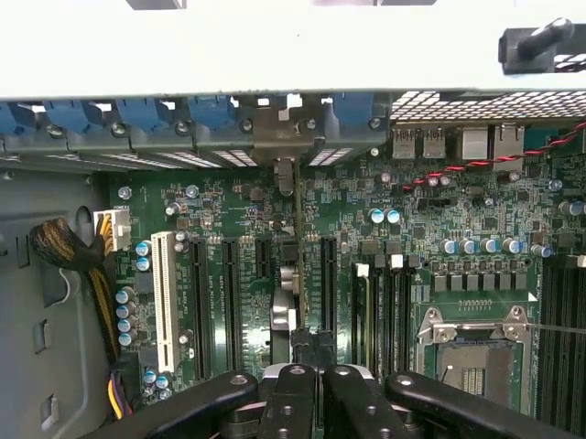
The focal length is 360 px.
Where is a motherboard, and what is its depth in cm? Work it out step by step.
Position in the image: (419, 278)
Edges: (116, 262), (550, 276)
Size in pixels = √((550 − 116)² + (276 − 262)²) = 434 px
Physical size ≈ 27.8 cm
Depth = focal length × physical size ÷ size in pixels = 360 × 27.8 ÷ 434 = 23.1 cm
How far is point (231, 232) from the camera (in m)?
0.227
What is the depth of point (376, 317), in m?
0.230
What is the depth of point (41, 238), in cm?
15.7
